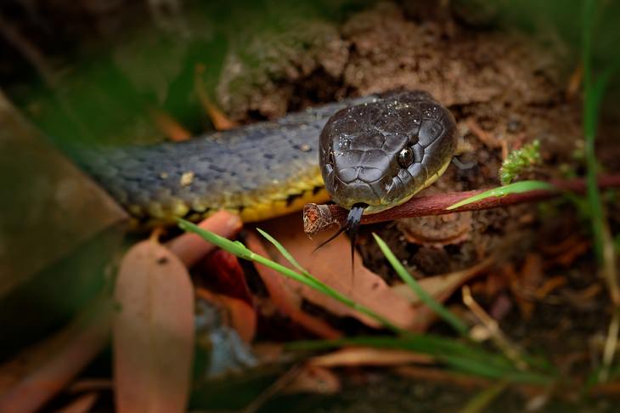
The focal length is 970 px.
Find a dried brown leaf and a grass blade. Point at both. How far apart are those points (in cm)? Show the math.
Dried brown leaf: pixel (339, 275), depth ≈ 20.3 cm
Grass blade: pixel (284, 271), depth ≈ 20.4 cm
Gap in the image plane ≈ 1.1 cm
Depth gap = 20.4 − 20.3 = 0.1 cm
Straight-line distance = √(gap in the image plane² + depth gap²) = √(1.1² + 0.1²) = 1.1 cm
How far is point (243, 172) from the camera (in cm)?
27.7
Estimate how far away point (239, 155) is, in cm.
27.9
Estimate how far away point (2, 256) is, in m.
0.26
